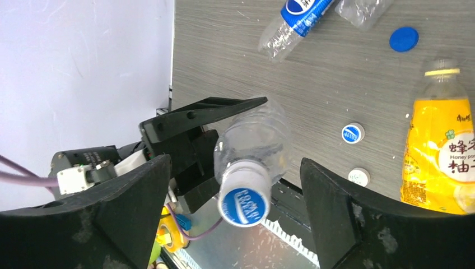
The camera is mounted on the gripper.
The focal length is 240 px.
Need to know how long the white cap at (246, 185) is before moving on. ~3.8 centimeters.
5.1 centimeters of clearance, enough for the white cap at (246, 185)? Yes or no? Yes.
will need to grip the blue-and-white bottle cap at (353, 131), how wide is it ~3.1 centimeters.
